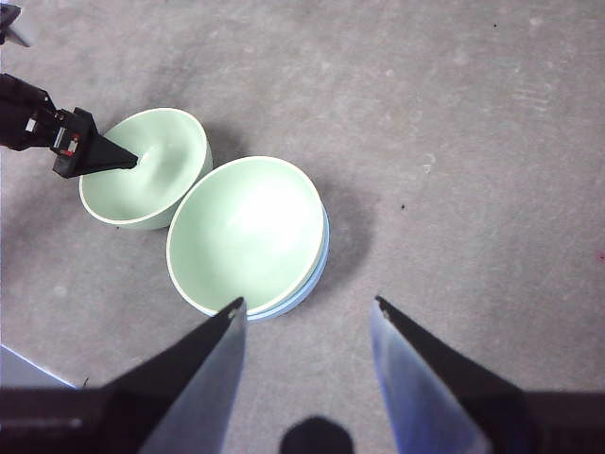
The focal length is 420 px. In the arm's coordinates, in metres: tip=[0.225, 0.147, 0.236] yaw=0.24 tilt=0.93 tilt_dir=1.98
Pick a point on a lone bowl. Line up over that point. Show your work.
Lone bowl: at (142, 180)
Spot straight below the gripper: (367, 411)
Offset right in the image ≈ -0.227 m
Offset up in the image ≈ 0.230 m
Image right, in the arm's axes = (cos(yaw), sin(yaw)) = (cos(0.24), sin(0.24)) = (0.971, 0.238)
Image up, in the arm's axes = (-sin(yaw), cos(yaw)) = (-0.238, 0.971)
Move = offset right * image right + offset up * image up = -0.227 * (0.971, 0.238) + 0.230 * (-0.238, 0.971) = (-0.275, 0.169) m
New position = tip + move = (0.225, 0.147) + (-0.275, 0.169) = (-0.050, 0.316) m
Length of the move = sqrt((-0.275)^2 + 0.169^2) = 0.323 m
Lined up before the move (within 0.02 m)? 0.323 >= 0.02, so no
